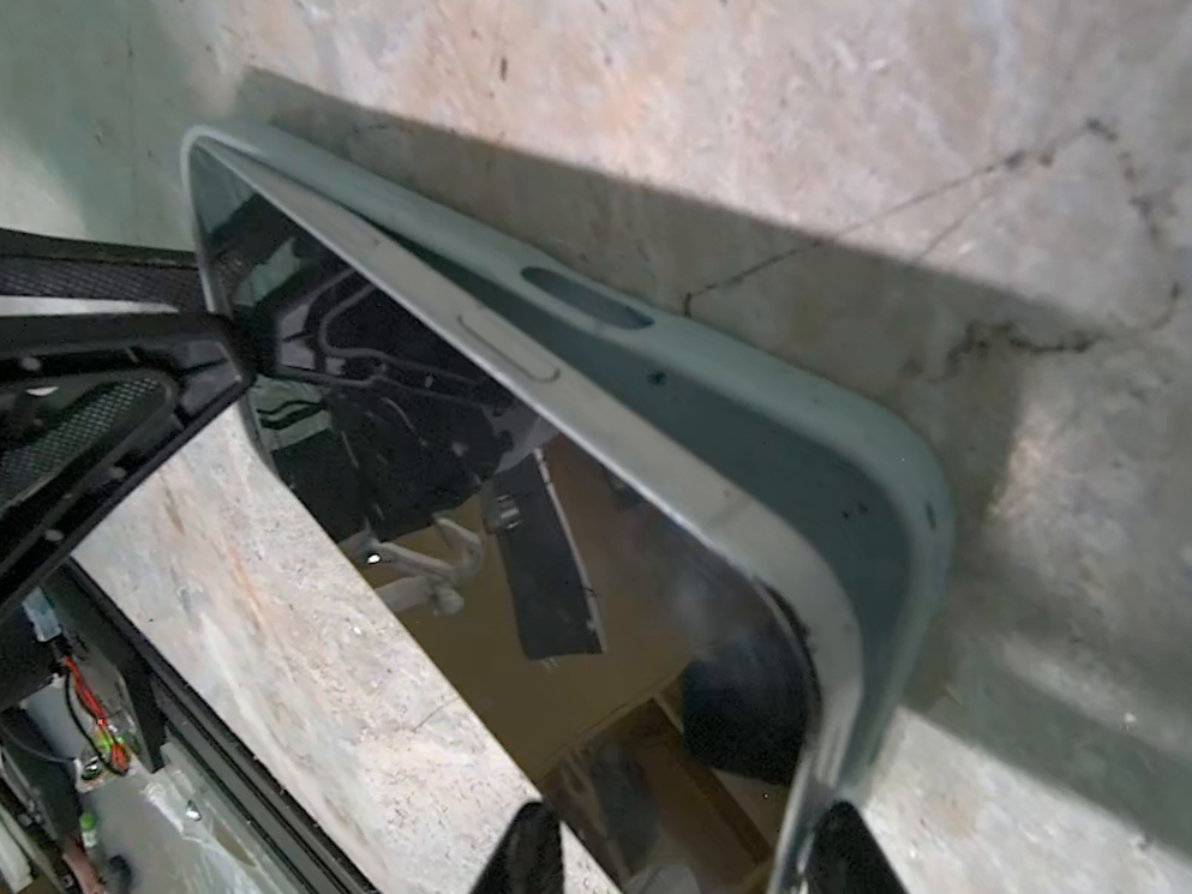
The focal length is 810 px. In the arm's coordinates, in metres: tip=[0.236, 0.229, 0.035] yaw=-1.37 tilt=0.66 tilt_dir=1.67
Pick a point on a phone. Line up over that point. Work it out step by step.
Phone: pixel (626, 609)
Where the gripper would land: (705, 804)
Offset right in the picture ≈ -0.013 m
Offset up in the picture ≈ 0.020 m
Picture right, in the arm's axes = (cos(yaw), sin(yaw)) = (cos(-1.37), sin(-1.37)) = (0.199, -0.980)
Picture up, in the arm's axes = (-sin(yaw), cos(yaw)) = (0.980, 0.199)
Move = offset right * picture right + offset up * picture up = -0.013 * (0.199, -0.980) + 0.020 * (0.980, 0.199) = (0.017, 0.017) m
Goal = tip + move = (0.236, 0.229) + (0.017, 0.017) = (0.253, 0.246) m
Distance to move = sqrt(0.017^2 + 0.017^2) = 0.024 m
Lined up already (within 0.02 m)? 0.024 >= 0.02, so no
